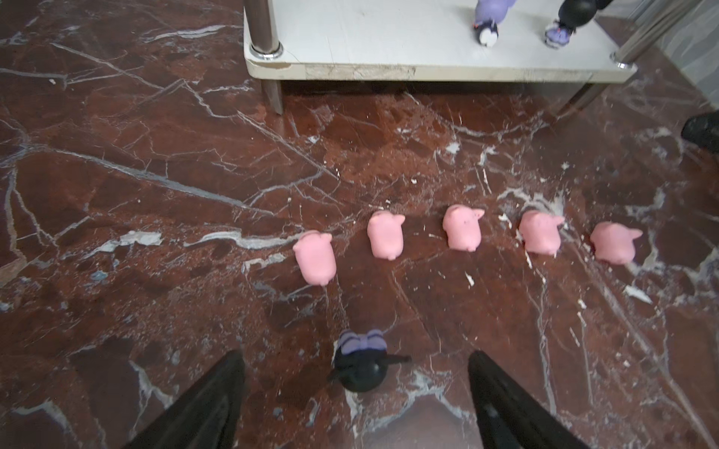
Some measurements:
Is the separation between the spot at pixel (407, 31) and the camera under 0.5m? Yes
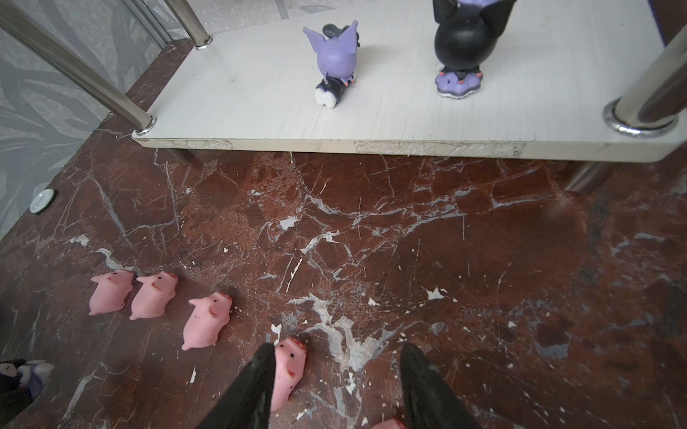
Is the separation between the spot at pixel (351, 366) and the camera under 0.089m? No
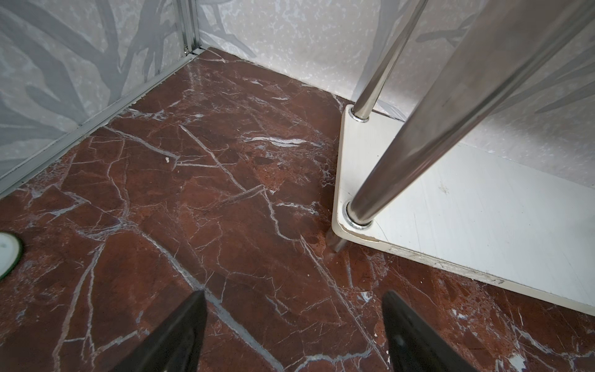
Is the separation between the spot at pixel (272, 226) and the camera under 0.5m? Yes
